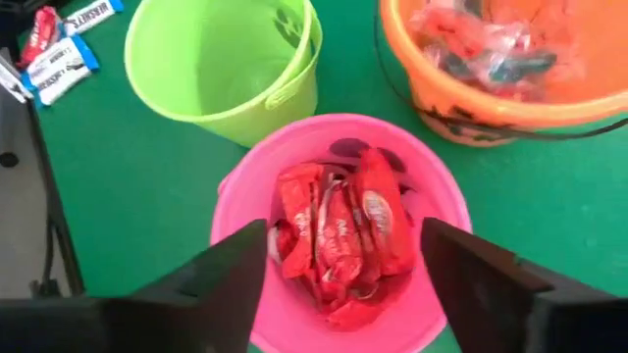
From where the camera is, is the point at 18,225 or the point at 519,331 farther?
the point at 18,225

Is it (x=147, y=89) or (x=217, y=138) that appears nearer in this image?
(x=147, y=89)

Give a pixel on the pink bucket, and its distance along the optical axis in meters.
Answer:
[293,147], 0.217 meters

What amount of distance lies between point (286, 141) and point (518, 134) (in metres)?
0.150

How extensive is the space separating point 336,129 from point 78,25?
427 millimetres

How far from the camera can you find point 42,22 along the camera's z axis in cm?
42.0

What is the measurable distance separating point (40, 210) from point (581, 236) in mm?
553

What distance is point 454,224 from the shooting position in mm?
174

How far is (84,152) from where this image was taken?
376 mm

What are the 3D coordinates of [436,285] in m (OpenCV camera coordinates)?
(0.035, 0.033, 0.096)

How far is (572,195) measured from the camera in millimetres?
266

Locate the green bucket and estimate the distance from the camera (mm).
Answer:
(231, 59), 332 mm

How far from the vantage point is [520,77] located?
217 mm

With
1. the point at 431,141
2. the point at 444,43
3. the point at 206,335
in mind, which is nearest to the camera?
the point at 206,335

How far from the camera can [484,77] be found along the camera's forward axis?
0.714 ft

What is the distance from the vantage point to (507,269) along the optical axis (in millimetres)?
69

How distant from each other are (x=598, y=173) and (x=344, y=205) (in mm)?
220

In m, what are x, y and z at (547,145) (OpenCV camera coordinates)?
(0.199, -0.029, 0.279)

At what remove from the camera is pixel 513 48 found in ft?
0.719
